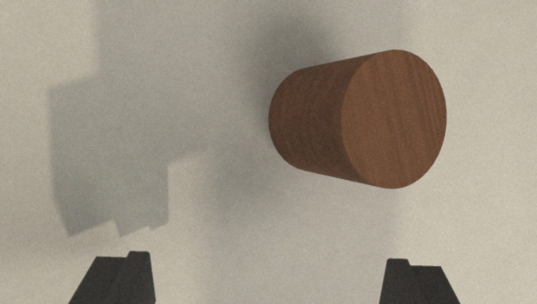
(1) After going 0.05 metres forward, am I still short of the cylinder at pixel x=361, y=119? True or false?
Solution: false
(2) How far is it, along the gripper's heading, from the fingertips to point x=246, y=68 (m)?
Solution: 0.062 metres in the pointing direction.
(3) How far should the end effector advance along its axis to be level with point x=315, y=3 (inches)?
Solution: 3.3 inches or so.
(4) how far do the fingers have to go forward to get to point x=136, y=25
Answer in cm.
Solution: 4.9 centimetres more.
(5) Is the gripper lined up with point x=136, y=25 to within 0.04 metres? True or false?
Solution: false
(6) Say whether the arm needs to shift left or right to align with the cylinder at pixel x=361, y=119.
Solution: Going by the photo, right.
